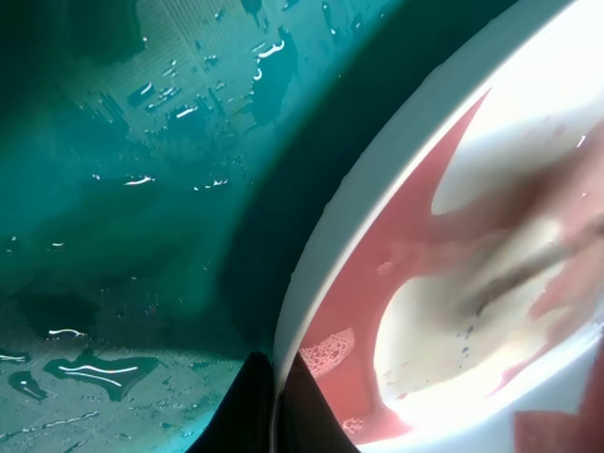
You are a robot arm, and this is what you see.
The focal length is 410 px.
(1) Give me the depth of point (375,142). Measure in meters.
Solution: I'd say 0.082 meters.
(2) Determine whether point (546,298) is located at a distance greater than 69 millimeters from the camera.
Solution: Yes.
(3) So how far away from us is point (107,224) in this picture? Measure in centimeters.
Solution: Close to 6.4 centimeters.
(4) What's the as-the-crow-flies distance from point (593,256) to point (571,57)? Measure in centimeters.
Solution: Somewhere around 8.3 centimeters.
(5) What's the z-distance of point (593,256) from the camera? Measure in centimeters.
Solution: Its depth is about 14.6 centimeters.
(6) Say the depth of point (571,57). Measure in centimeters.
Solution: Approximately 9.1 centimeters.
